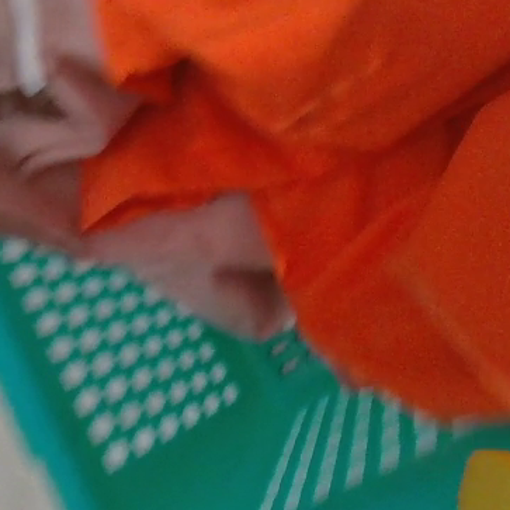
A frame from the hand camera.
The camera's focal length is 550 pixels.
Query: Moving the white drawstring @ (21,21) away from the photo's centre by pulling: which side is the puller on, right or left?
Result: left
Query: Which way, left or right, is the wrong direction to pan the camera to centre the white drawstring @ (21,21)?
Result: right
